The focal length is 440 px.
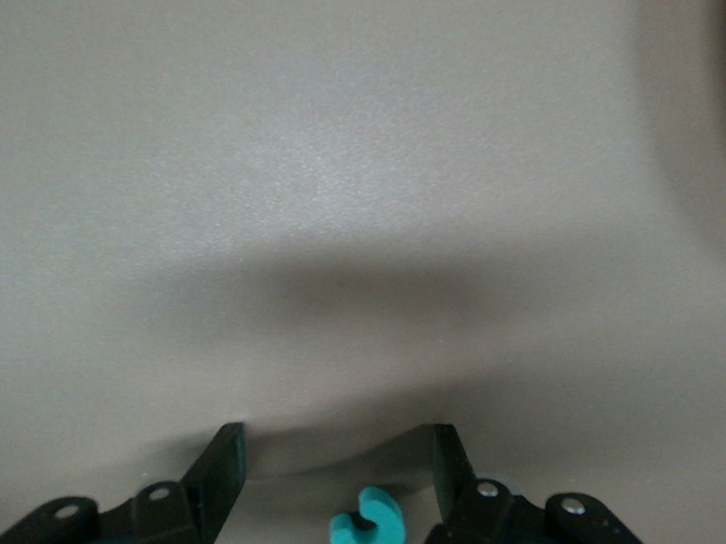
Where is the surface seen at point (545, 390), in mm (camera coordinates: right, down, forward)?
(61, 39, 150)

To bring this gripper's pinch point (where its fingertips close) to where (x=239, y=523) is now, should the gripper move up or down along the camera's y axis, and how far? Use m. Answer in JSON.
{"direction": "down", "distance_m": 0.023}

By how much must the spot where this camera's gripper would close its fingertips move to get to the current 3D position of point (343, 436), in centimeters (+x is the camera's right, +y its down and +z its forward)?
(0.2, -0.8, -1.5)

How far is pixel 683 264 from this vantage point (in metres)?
0.147

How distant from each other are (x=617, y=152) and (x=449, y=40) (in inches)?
2.60

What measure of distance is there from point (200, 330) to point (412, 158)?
0.090m

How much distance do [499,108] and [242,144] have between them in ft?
0.275

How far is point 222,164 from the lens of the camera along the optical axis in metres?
0.141

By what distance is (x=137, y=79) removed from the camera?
13.8 centimetres

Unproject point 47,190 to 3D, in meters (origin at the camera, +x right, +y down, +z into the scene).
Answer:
(-0.103, -0.028, 0.140)

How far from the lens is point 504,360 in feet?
0.488

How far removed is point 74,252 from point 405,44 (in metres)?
0.126

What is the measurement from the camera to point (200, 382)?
0.482ft

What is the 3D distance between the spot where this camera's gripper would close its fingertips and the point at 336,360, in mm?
38

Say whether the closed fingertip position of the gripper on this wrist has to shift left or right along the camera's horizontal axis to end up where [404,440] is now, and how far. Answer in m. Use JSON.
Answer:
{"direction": "right", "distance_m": 0.023}

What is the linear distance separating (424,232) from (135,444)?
0.121 m

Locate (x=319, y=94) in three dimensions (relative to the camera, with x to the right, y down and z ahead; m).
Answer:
(-0.015, -0.058, 0.140)

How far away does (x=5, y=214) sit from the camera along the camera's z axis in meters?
0.140

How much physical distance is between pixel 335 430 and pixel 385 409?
18mm

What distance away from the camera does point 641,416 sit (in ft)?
0.497

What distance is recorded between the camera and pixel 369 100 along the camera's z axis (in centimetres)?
14.0

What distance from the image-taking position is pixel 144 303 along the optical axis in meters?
0.144
